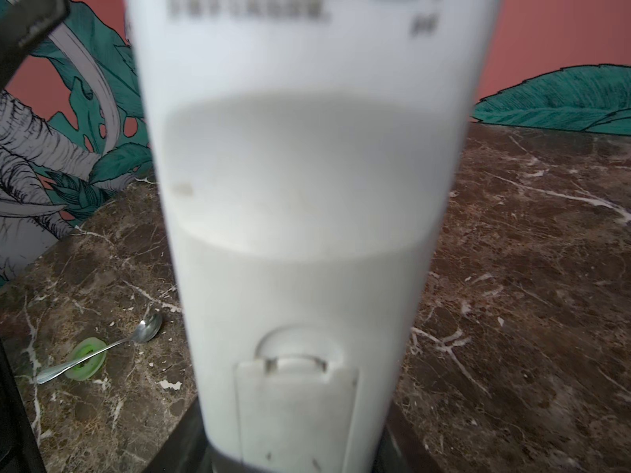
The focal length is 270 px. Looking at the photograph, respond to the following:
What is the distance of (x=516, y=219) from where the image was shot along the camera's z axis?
354 millimetres

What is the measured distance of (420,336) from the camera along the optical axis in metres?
0.285

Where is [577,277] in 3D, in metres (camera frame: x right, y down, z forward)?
(0.265, 0.040, 0.299)

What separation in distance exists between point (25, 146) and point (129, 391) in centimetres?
53.4

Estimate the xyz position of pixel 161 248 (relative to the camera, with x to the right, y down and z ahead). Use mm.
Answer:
(-272, 21, 442)

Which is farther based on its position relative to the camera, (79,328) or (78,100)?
(78,100)

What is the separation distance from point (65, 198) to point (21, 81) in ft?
0.721

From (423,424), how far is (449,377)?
205mm

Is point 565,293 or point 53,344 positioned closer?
point 565,293

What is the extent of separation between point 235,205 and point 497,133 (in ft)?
1.751

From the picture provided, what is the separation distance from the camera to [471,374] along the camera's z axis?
0.258 m

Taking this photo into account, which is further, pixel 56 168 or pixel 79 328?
pixel 56 168

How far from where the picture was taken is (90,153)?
576 mm

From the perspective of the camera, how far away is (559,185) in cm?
37.6

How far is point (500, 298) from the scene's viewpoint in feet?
0.975

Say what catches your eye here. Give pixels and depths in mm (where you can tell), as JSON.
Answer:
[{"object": "metal spoon", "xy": [106, 348], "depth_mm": 325}, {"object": "closed cover panel", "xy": [294, 413]}, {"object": "green ring", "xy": [85, 365]}]

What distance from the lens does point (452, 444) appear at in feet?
0.239

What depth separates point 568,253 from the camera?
1.038ft
